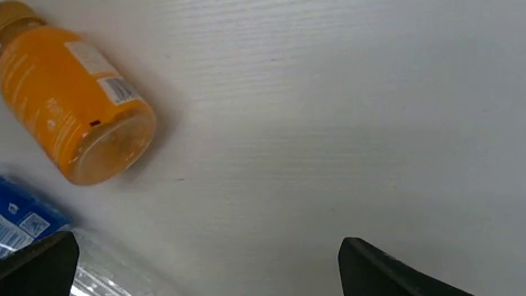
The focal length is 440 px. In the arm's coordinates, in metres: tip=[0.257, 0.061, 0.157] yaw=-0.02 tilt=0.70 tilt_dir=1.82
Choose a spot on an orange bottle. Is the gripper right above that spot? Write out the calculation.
Orange bottle: at (86, 117)
Spot straight below the gripper: (265, 176)
Gap right in the picture ≈ -0.084 m
Gap up in the picture ≈ 0.039 m
Picture right, in the arm's axes = (cos(yaw), sin(yaw)) = (cos(-0.02), sin(-0.02)) = (1.000, -0.020)
Picture up, in the arm's axes = (-sin(yaw), cos(yaw)) = (0.020, 1.000)
Move = gap right · picture right + gap up · picture up = -0.084 · (1.000, -0.020) + 0.039 · (0.020, 1.000) = (-0.083, 0.041) m
Target = tip + move = (0.257, 0.061) + (-0.083, 0.041) = (0.174, 0.102) m
Distance to move = √((-0.083)² + 0.041²) = 0.093 m
Lined up (within 0.02 m)? 0.093 ≥ 0.02, so no
